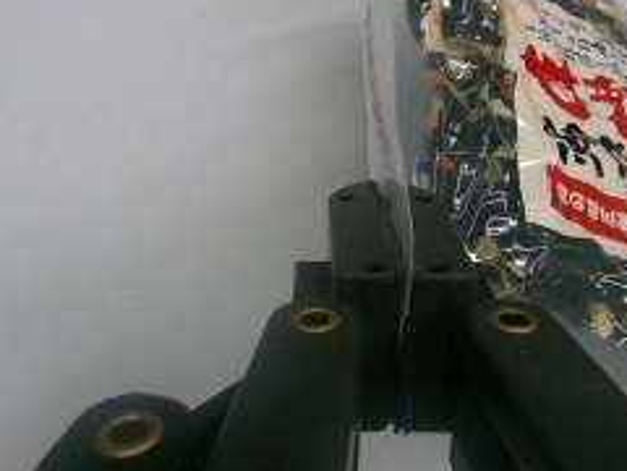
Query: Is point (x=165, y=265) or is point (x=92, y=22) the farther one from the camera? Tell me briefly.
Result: Given point (x=165, y=265) and point (x=92, y=22), the farther one from the lens is point (x=92, y=22).
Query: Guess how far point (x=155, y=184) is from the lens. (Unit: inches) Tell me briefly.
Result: Point (x=155, y=184) has a depth from the camera of 6.4 inches.
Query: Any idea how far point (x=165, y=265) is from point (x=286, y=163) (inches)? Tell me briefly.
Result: The direct distance between point (x=165, y=265) and point (x=286, y=163) works out to 2.0 inches.
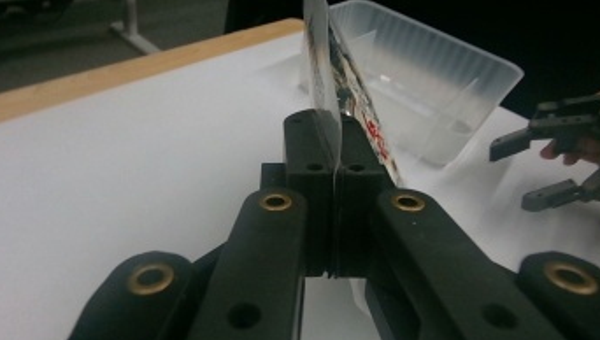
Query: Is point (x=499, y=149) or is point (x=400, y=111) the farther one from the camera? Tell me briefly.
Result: Given point (x=499, y=149) and point (x=400, y=111), the farther one from the lens is point (x=400, y=111).
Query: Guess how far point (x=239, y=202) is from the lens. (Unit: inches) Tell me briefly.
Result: Point (x=239, y=202) has a depth from the camera of 13.0 inches.
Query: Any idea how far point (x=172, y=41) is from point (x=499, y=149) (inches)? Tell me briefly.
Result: The direct distance between point (x=172, y=41) and point (x=499, y=149) works out to 72.7 inches.
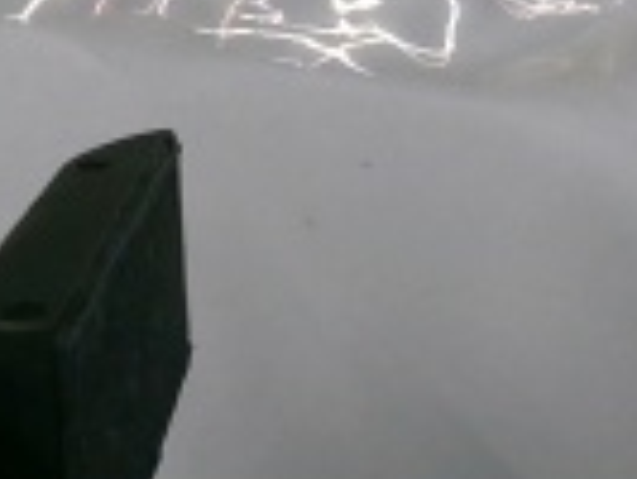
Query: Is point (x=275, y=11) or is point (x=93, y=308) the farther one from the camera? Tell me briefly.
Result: Given point (x=275, y=11) and point (x=93, y=308), the farther one from the lens is point (x=275, y=11).
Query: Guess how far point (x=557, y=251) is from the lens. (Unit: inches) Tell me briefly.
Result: Point (x=557, y=251) has a depth from the camera of 6.0 inches.
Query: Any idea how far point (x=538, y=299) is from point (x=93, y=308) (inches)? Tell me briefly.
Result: The direct distance between point (x=538, y=299) and point (x=93, y=308) works out to 3.5 inches.
